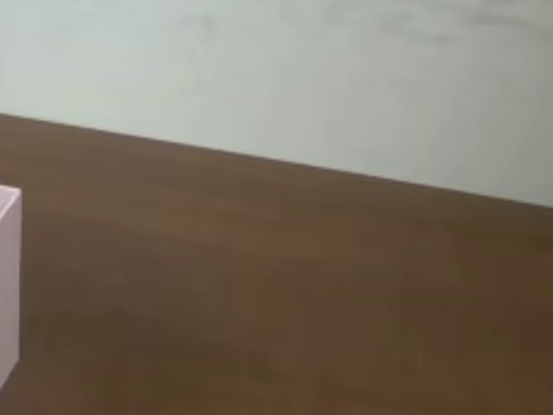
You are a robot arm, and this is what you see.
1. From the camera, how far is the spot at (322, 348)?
Around 16.7 in.
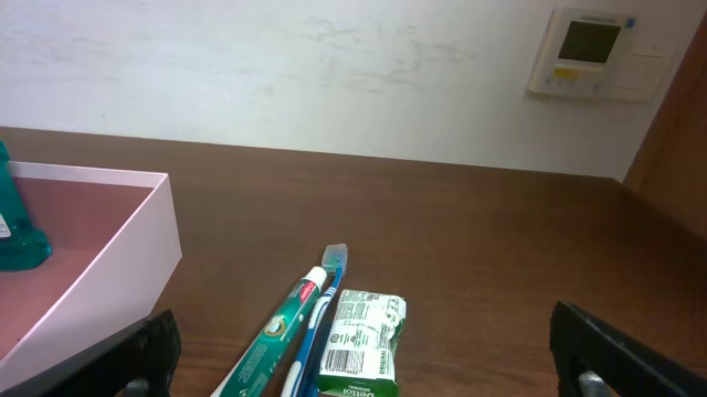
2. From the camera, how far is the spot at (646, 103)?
Around 23.7 in.
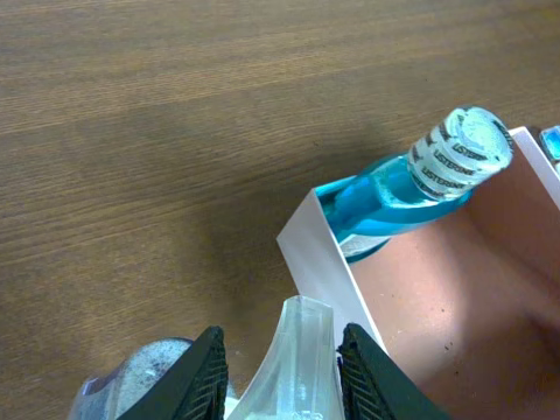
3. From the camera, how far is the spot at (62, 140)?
Around 11.8 in.
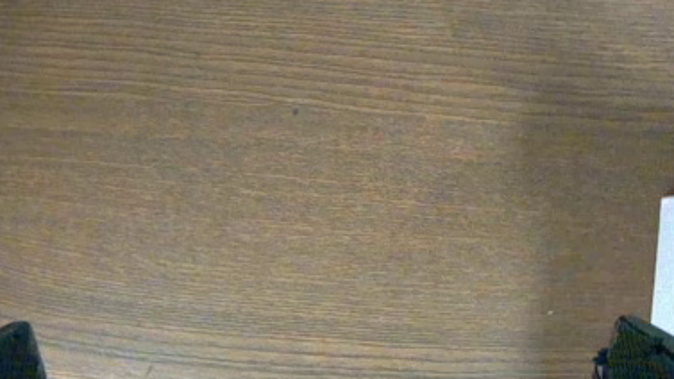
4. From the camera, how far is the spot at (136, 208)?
Around 14.6 in.
